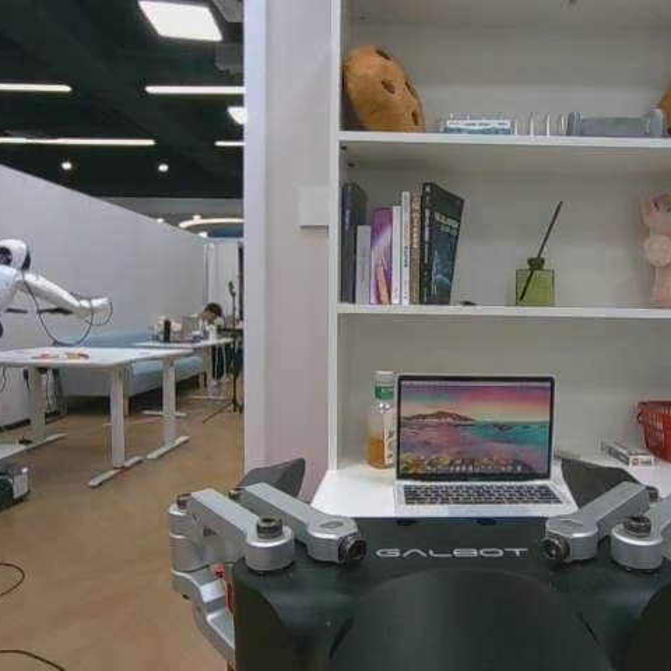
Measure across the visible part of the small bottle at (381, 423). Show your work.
True span: about 20.3 cm
Edges: (381, 371), (381, 467)
Span in the image = 467 - 371 = 96 px
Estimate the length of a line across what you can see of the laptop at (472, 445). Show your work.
True span: about 29.2 cm
Edges: (399, 445), (551, 447)
Span in the image = sqrt((551 - 399)^2 + (447 - 445)^2) = 152 px
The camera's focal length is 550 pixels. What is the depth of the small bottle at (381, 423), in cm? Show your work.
Depth = focal length * true span / span in the image = 550 * 20.3 / 96 = 116.3 cm
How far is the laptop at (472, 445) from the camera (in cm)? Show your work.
Depth = focal length * true span / span in the image = 550 * 29.2 / 152 = 105.7 cm
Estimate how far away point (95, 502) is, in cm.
300.2
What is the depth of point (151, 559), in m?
2.36
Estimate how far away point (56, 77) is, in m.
5.79
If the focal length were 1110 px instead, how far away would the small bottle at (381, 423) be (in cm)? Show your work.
Depth = focal length * true span / span in the image = 1110 * 20.3 / 96 = 234.7 cm
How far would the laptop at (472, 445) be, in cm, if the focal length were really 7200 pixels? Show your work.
Depth = focal length * true span / span in the image = 7200 * 29.2 / 152 = 1383.2 cm
